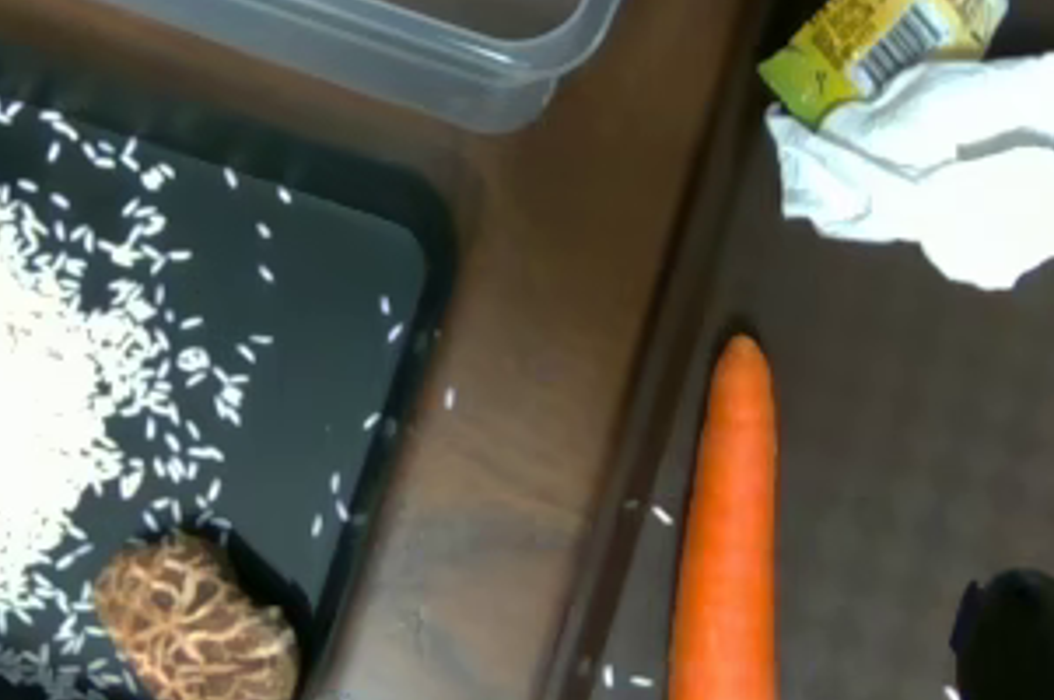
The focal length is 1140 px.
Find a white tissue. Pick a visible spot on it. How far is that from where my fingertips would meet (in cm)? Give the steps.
Where the fingertips would meet: pixel (421, 631), depth ≈ 9.5 cm
White tissue: pixel (933, 162), depth ≈ 32.7 cm
Ahead = object depth - fingertip depth = 32.7 - 9.5 = 23.2 cm
Right of the fingertips ≈ 14.5 cm
Down from the fingertips ≈ -5.3 cm
Distance = √(ahead² + right² + down²) = √(23.2² + 14.5² + (-5.3)²) = 27.9 cm
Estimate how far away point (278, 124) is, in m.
0.366
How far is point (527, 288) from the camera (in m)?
0.355
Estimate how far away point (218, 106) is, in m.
0.369
